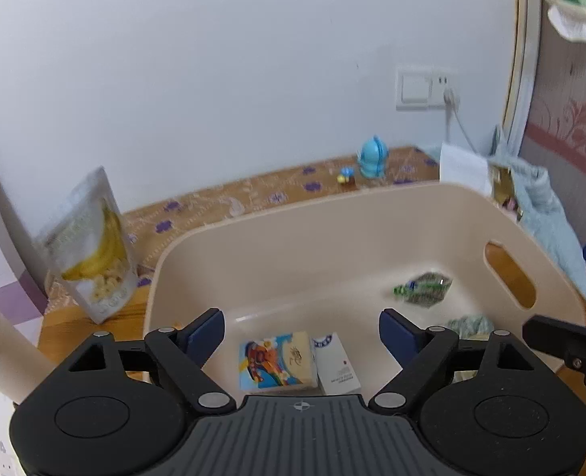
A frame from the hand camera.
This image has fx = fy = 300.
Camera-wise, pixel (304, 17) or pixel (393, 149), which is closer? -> pixel (304, 17)
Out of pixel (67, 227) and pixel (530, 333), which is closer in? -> pixel (530, 333)
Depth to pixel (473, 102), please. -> approximately 577 mm
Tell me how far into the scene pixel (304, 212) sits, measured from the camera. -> approximately 253 mm
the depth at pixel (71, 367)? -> approximately 66 mm
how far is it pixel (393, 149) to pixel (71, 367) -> approximately 627 mm
